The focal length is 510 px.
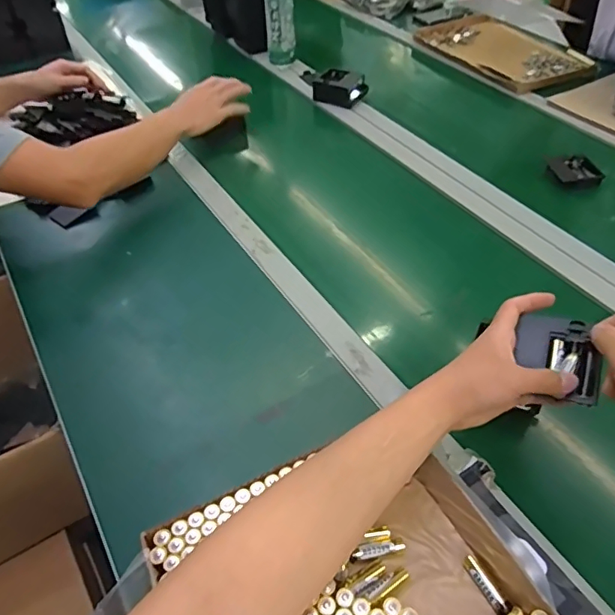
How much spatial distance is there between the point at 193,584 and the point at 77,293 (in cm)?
48.7

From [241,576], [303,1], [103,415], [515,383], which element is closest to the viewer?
[241,576]

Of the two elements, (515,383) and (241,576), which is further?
(515,383)

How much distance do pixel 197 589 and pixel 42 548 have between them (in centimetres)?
45.6

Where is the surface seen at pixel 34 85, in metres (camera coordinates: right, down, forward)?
(-0.521, -0.422, 1.056)

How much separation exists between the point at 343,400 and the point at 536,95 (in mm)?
920

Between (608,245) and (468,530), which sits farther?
(608,245)

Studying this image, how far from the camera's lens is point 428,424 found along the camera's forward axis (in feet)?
1.37

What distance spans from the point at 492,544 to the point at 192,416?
1.091ft

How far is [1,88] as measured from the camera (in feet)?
3.44

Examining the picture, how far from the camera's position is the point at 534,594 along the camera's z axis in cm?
38.5

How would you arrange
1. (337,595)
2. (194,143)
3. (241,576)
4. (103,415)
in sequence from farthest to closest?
(194,143)
(103,415)
(337,595)
(241,576)

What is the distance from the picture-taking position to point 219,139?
106.4cm

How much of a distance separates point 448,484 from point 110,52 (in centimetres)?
144.3

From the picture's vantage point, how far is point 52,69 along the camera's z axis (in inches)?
41.89

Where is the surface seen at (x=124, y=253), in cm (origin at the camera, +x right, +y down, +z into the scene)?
(-26.1, -7.5, 76.5)

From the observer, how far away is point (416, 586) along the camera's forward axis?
0.41 m

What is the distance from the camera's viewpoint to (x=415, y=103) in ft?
5.44

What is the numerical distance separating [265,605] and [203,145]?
36.13 inches

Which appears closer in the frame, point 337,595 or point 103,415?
point 337,595

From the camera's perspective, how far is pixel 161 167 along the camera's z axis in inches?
36.37

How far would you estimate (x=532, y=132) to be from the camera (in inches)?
51.63

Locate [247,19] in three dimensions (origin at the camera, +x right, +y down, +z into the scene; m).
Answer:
(-0.144, -0.705, 1.337)
